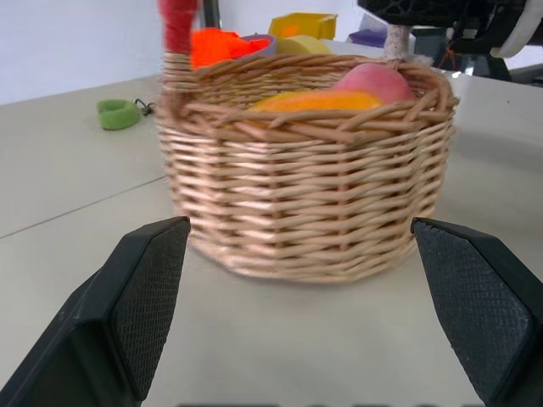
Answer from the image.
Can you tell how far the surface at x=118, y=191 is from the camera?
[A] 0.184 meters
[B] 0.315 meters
B
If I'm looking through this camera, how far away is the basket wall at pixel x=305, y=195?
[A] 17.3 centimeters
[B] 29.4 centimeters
A
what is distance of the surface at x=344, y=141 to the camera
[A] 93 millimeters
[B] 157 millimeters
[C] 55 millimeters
B
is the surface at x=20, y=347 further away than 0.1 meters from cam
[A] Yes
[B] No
A
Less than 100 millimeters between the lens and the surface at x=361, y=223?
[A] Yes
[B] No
B
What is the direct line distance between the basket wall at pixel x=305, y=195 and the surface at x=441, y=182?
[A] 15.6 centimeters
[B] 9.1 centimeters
B
